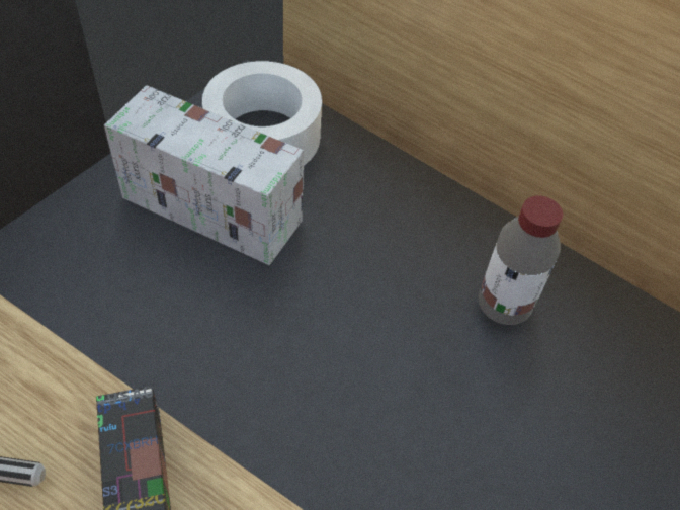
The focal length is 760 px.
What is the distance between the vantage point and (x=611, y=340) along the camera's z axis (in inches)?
25.24

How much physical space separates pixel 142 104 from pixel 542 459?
1.424 ft

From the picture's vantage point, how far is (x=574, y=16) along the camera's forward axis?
637 mm

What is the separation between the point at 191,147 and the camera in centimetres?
62.2

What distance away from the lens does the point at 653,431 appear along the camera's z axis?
592 mm

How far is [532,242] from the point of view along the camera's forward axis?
22.43 inches

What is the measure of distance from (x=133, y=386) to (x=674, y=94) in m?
0.49

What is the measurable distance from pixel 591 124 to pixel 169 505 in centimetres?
48.2

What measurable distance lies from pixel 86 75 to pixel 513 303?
0.77 m

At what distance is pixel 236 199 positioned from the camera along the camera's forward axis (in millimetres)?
620

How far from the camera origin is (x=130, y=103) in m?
0.65

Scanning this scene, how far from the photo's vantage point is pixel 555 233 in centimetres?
57.3

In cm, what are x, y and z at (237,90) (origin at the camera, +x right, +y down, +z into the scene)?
(-10.1, -16.2, 75.4)

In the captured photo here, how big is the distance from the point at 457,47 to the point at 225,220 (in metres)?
0.29

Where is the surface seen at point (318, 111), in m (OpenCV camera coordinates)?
(-0.021, -0.135, 0.721)

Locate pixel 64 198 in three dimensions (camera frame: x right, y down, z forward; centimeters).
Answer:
(-25.3, -5.2, 70.2)

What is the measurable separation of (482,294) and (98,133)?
0.77 metres

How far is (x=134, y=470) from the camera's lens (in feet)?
1.66
